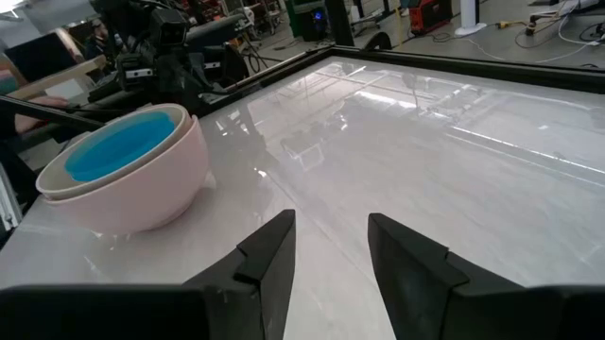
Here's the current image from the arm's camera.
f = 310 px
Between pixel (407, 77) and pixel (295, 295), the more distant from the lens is pixel (407, 77).
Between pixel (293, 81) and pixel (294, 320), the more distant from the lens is pixel (293, 81).
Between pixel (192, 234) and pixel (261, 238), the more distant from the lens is pixel (192, 234).
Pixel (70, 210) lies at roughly 28.7 cm from the camera.
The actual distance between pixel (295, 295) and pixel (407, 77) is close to 42.3 cm.
